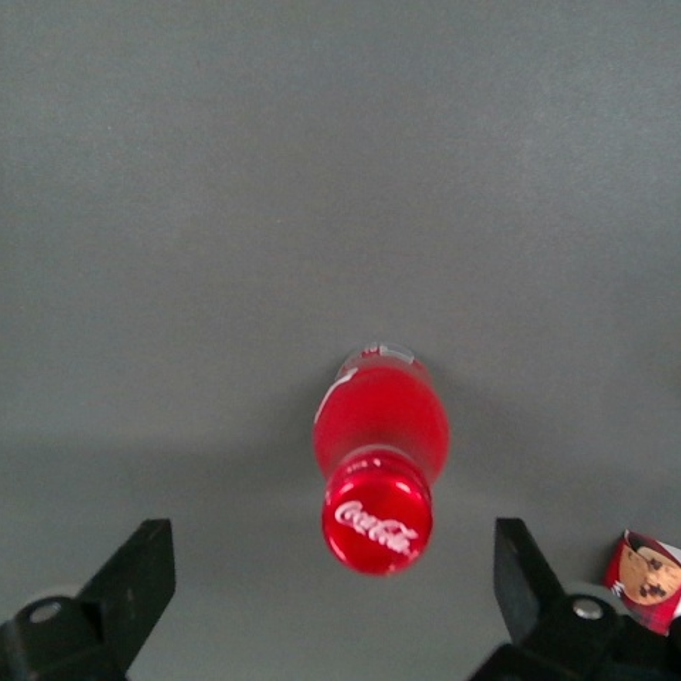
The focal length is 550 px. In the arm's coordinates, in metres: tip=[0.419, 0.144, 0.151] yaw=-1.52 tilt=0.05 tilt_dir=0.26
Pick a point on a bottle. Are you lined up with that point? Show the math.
Bottle: pixel (379, 433)
Spot straight below the gripper: (328, 528)
Offset right in the picture: about 0.015 m
Offset up in the picture: about 0.022 m
Picture right, in the arm's axes = (cos(yaw), sin(yaw)) = (cos(-1.52), sin(-1.52)) = (0.051, -0.999)
Picture up, in the arm's axes = (-sin(yaw), cos(yaw)) = (0.999, 0.051)
Move = offset right * picture right + offset up * picture up = 0.015 * (0.051, -0.999) + 0.022 * (0.999, 0.051) = (0.023, -0.014) m
Target = tip + move = (0.419, 0.144) + (0.023, -0.014) = (0.442, 0.130) m
Length of the move = sqrt(0.023^2 + (-0.014)^2) = 0.027 m
Lined up (within 0.02 m)? 0.027 >= 0.02, so no
